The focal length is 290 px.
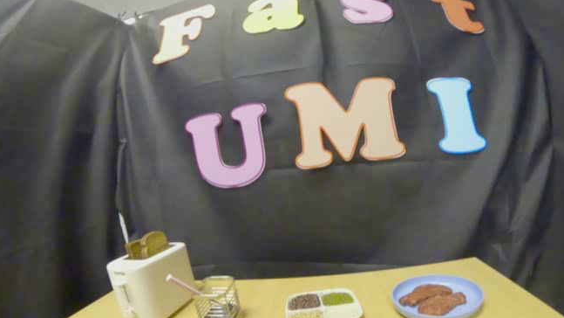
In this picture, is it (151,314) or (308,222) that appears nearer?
(151,314)

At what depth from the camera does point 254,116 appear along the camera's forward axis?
0.98m

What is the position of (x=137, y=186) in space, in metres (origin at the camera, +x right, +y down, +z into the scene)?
(-0.597, 0.096, 1.076)

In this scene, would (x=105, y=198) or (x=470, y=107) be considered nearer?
(x=470, y=107)

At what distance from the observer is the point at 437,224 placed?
2.552ft

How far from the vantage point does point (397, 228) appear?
0.82 m

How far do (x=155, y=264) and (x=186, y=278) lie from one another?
127mm

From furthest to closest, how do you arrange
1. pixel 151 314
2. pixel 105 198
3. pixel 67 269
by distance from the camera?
pixel 105 198 > pixel 67 269 > pixel 151 314

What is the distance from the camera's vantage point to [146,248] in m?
0.59

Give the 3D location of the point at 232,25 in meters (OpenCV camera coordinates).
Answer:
(-0.209, -0.639, 1.044)

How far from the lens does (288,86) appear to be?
0.95m

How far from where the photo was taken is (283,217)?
92.3 cm

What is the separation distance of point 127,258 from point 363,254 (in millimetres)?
703

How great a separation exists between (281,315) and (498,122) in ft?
3.01

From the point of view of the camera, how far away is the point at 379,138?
2.841 feet

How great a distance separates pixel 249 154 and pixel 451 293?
2.508 feet

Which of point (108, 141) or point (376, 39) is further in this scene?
point (108, 141)

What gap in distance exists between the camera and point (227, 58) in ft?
3.37

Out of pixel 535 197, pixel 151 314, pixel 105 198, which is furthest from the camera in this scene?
pixel 105 198

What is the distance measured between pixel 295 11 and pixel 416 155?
0.76 m

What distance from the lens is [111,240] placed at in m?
1.00

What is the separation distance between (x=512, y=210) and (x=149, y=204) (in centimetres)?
132.3

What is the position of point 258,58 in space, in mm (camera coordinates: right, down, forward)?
(-91, -426, 995)
